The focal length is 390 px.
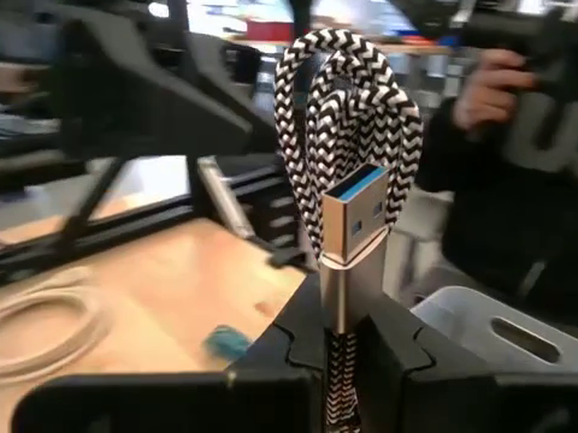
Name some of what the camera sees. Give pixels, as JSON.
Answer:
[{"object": "black-and-white braided USB cable", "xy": [346, 132]}]

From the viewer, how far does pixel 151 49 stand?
0.195 m

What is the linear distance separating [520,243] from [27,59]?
698mm

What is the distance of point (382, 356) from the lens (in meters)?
0.068

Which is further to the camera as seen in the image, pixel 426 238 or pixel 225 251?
pixel 426 238

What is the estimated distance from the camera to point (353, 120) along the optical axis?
69 mm

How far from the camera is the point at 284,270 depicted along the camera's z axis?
0.528m

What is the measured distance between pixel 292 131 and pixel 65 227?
1.879ft

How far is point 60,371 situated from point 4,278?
198mm

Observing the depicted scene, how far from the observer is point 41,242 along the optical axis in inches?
21.70

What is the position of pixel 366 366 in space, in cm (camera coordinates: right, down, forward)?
(1.6, 3.0, 7.8)

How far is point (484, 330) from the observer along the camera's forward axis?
1.142 feet

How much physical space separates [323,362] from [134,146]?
132 mm

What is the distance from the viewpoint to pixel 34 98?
15.4cm

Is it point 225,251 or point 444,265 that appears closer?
point 225,251

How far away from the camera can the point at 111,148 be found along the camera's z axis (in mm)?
164

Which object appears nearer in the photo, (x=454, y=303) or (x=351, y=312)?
(x=351, y=312)

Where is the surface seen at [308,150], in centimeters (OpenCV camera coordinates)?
(0.4, -1.2, 7.2)
